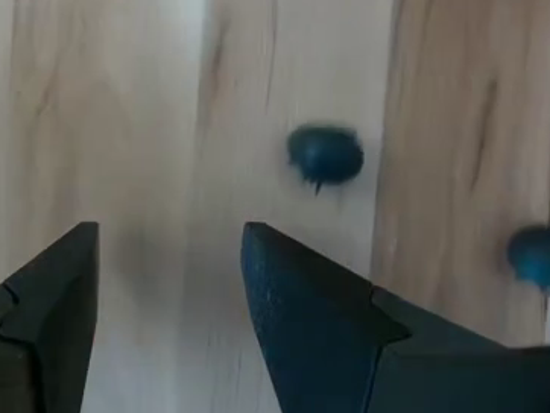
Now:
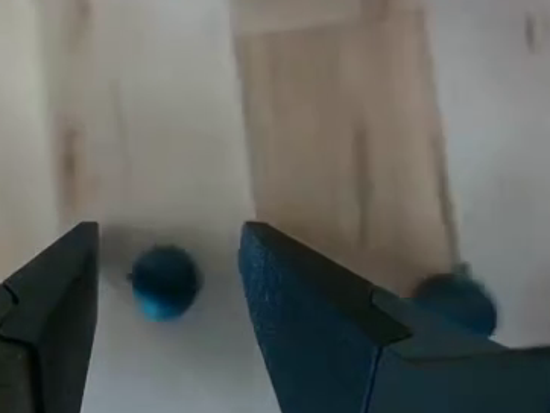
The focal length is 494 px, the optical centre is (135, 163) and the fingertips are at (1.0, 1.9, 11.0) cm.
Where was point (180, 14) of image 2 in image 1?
out of view
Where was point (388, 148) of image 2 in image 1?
[514, 104]
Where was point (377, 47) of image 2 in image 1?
[527, 8]
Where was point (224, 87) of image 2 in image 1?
[378, 15]
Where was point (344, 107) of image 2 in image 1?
[483, 59]
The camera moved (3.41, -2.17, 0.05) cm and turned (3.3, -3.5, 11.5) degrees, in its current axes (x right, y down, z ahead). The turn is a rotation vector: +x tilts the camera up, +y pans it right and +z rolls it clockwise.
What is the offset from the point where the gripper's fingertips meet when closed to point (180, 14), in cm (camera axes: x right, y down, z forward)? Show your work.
Same point in image 1: out of view, so can't triangulate
Depth ≈ 10.8 cm
Right of the camera = (x - centre x) * depth / focal length = (180 - 135) * 10.8 / 494 = 1.0 cm
Down from the camera = (y - centre y) * depth / focal length = (14 - 163) * 10.8 / 494 = -3.3 cm
Offset = (right, down, depth) - fingertips = (1.0, -3.3, 10.8) - (1.0, 1.9, 11.0) = (0.0, -5.2, -0.2) cm
Between the fingers? no
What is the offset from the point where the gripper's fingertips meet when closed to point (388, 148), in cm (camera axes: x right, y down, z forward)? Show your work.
Same point in image 1: (514, 104)
Lens distortion: small
Corrected for the turn = (514, 104) rotated by (-3.3, 3.5, -11.5) degrees = (542, 50)
Disparity in x = 542 - 388 = 154 px
Pixels from centre = 542 - 135 = 407 px
Depth = (focal length * move right - pixels from centre * move ahead) / disparity = (494 * 3.41 - 407 * 0.05) / 154 = (1684.54 - 20.35) / 154 = 1664.19 / 154 = 10.8 cm
Right of the camera = (x - centre x) * depth / focal length = (388 - 135) * 10.8 / 494 = 5.5 cm
Down from the camera = (y - centre y) * depth / focal length = (148 - 163) * 10.8 / 494 = -0.3 cm
Offset = (right, down, depth) - fingertips = (5.5, -0.3, 10.8) - (1.0, 1.9, 11.0) = (4.5, -2.2, -0.2) cm
Between the fingers? no
